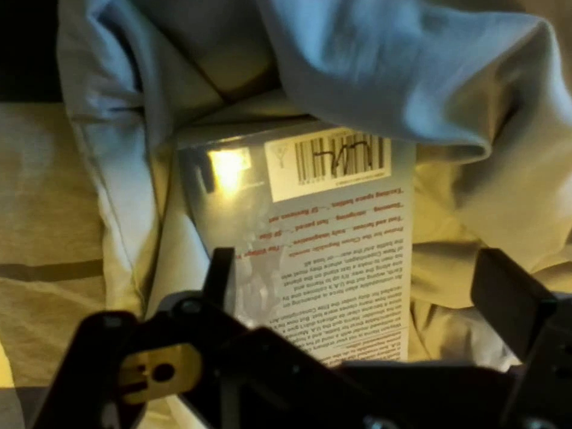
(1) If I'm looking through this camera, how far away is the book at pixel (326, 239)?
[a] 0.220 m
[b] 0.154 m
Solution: a
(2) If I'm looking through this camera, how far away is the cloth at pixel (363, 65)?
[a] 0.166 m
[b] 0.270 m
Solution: a
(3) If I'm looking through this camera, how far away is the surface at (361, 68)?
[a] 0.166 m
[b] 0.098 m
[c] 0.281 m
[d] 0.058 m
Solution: a
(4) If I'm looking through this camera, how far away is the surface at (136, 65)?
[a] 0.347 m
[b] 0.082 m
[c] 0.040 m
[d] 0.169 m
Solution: d
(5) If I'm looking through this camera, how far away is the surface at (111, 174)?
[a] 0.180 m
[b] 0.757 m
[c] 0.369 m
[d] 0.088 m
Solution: a
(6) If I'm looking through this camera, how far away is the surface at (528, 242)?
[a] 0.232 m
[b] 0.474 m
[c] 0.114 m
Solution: a
